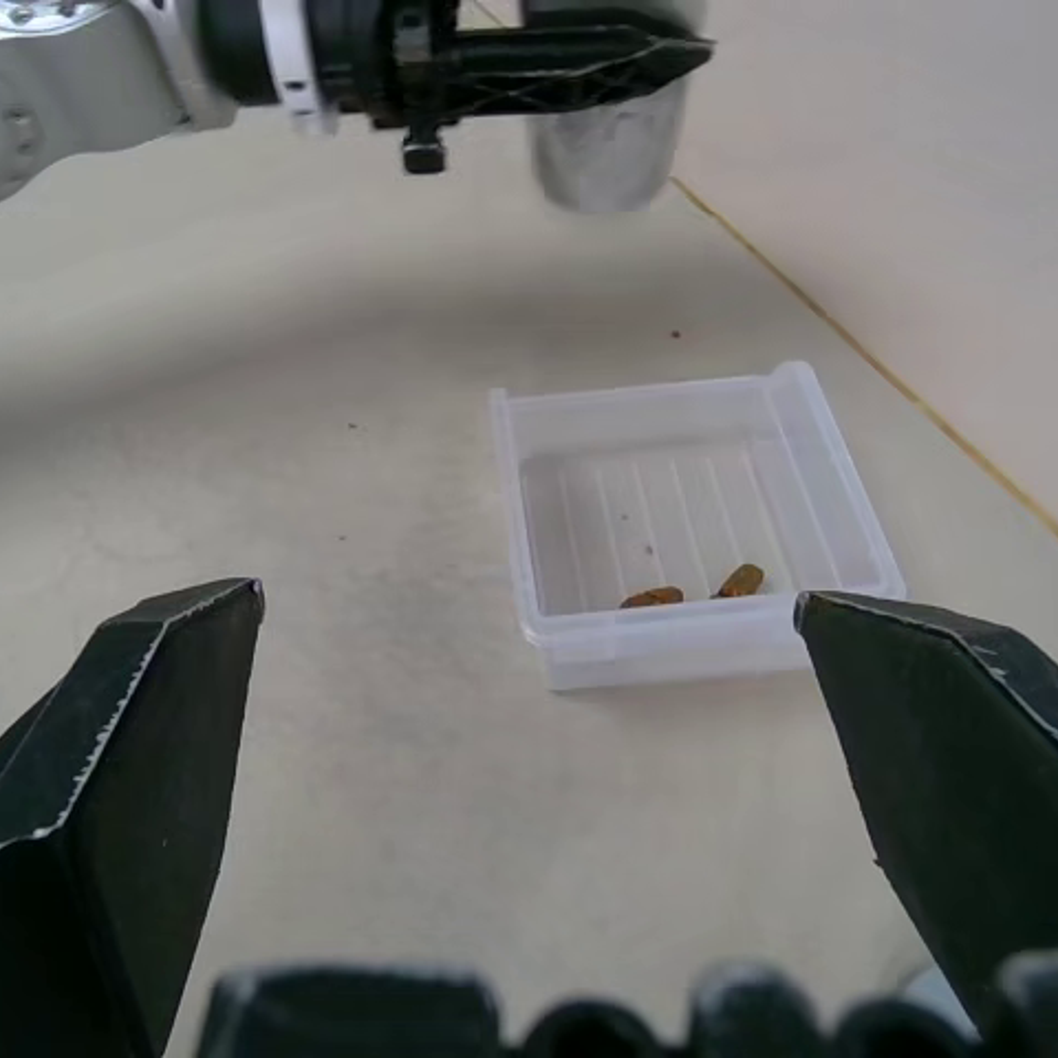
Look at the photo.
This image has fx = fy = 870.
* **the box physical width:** 10.8cm
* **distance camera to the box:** 28.3cm
